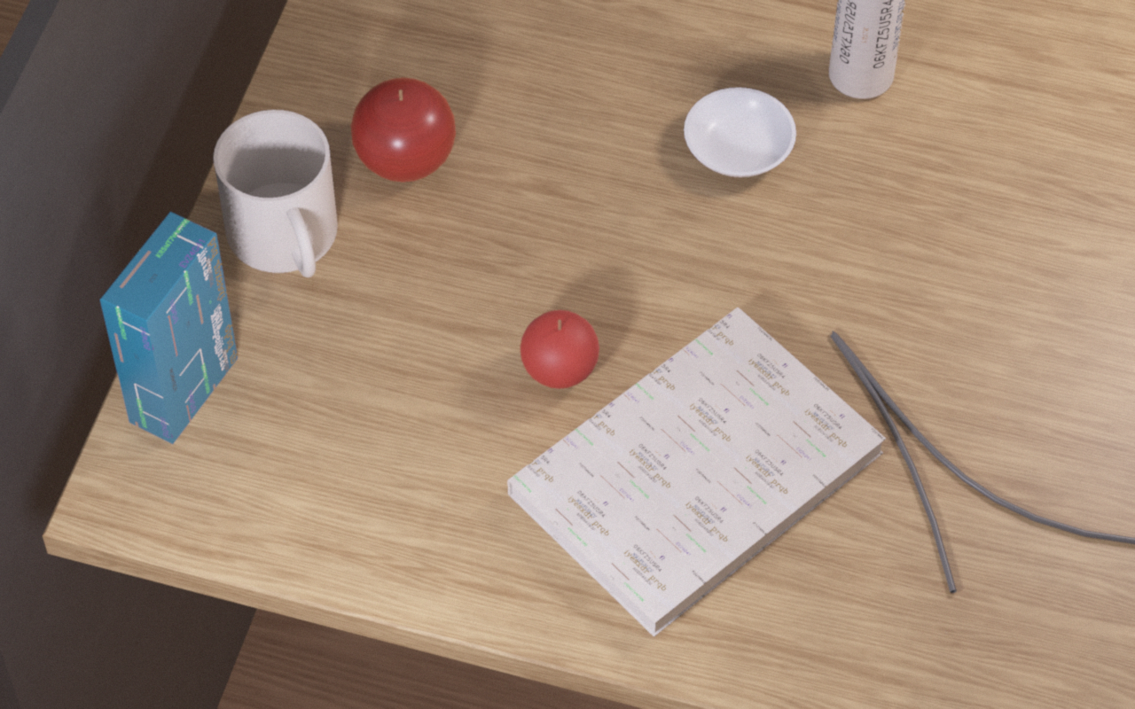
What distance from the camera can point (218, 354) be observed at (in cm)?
210.9

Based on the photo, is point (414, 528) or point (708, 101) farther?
point (708, 101)

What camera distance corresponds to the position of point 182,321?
6.640 feet

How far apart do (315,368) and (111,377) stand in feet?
0.89

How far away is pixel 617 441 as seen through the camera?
2.08 metres

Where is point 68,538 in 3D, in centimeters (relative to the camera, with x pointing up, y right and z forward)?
(-13.5, -36.5, 205.9)

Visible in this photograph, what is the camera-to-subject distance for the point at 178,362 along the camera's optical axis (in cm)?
204.9

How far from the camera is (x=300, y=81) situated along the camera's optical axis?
7.547ft

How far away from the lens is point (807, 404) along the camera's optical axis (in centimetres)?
210.0

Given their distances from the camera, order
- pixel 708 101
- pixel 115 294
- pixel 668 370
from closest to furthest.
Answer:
pixel 115 294 < pixel 668 370 < pixel 708 101

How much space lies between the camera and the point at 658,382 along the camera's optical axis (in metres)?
2.11

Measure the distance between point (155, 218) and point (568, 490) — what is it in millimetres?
502

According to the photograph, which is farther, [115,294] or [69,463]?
[69,463]

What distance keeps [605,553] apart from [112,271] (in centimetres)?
51.2

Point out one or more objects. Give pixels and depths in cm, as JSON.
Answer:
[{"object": "bowl", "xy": [739, 132], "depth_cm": 226.6}]

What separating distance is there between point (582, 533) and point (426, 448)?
145 millimetres

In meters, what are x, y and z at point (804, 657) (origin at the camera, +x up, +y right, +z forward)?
(-0.216, 0.169, 2.006)

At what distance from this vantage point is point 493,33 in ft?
7.64
